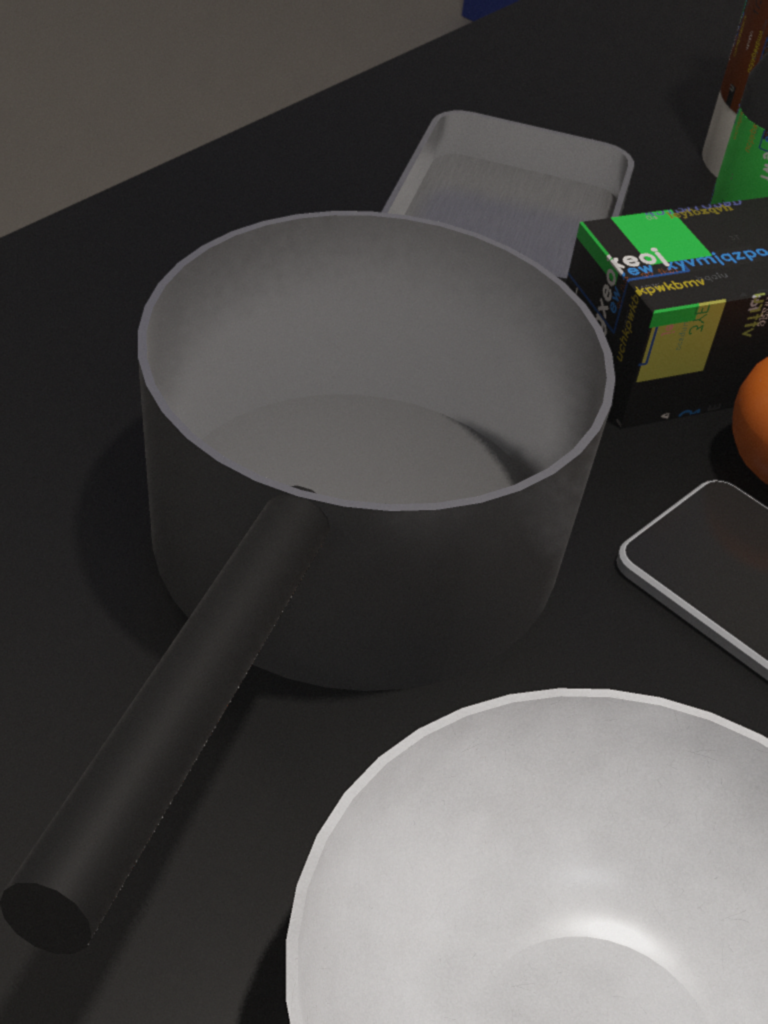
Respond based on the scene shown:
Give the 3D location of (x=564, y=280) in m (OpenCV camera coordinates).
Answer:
(0.086, -0.110, 0.643)

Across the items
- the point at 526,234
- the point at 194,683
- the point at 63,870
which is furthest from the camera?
the point at 526,234

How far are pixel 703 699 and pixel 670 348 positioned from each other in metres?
0.162

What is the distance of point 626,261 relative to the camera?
1.935 ft

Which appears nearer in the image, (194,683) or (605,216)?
(194,683)

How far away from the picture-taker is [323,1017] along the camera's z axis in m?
0.370

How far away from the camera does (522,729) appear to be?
0.430m

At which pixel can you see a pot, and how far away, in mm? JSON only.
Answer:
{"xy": [344, 411], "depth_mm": 595}

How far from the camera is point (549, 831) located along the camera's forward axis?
438 mm

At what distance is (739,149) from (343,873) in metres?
0.432

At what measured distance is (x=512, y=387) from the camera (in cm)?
56.6

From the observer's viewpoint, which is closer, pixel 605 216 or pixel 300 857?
pixel 300 857

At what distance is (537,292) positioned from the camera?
53.1 centimetres

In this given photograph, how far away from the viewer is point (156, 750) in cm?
32.8

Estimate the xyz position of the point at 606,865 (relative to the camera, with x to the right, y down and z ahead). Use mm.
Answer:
(72, 114, 438)

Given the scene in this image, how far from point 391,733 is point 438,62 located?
1.682 ft

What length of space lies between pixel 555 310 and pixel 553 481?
105 mm

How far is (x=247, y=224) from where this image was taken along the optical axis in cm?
69.8
